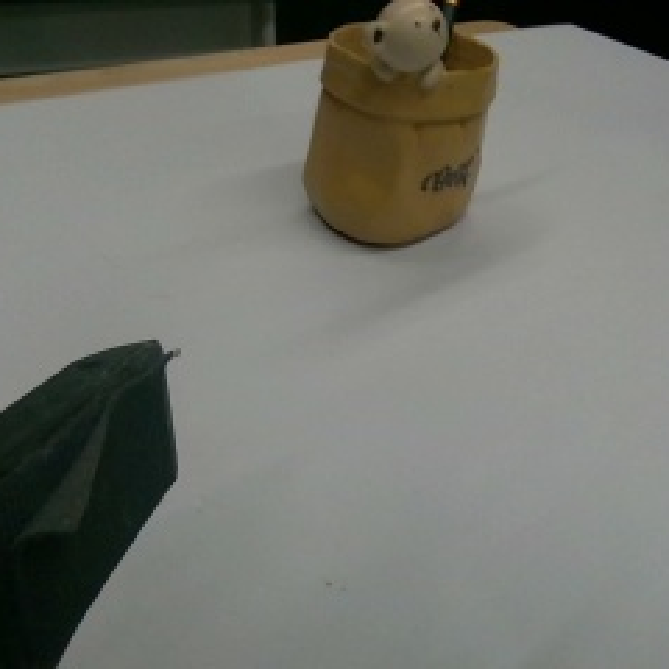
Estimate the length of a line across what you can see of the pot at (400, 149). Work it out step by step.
True span ≈ 7.4 cm
Opposite edges: (316, 120), (480, 151)
Span in the image = sqrt((480 - 316)^2 + (151 - 120)^2) = 167 px
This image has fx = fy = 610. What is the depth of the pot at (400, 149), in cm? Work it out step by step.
Distance = focal length * true span / span in the image = 610 * 7.4 / 167 = 27.0 cm
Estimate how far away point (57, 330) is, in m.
0.214
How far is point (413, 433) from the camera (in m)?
0.199
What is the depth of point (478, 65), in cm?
27.6
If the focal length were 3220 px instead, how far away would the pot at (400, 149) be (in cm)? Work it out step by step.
Distance = focal length * true span / span in the image = 3220 * 7.4 / 167 = 142.7 cm
